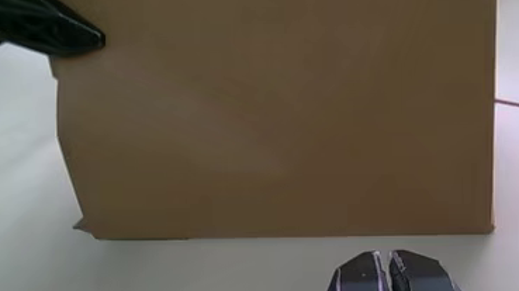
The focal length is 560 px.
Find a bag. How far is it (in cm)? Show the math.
Position in the image: (286, 47)
Edge pixels: (54, 63), (494, 63)
Size in the image = 494 − 54 = 440 px
Actual size ≈ 19.0 cm
Depth = focal length × actual size / size in the image = 560 × 19.0 / 440 = 24.2 cm
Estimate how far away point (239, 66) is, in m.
0.229
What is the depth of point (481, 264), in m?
0.243
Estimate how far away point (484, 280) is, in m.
0.238
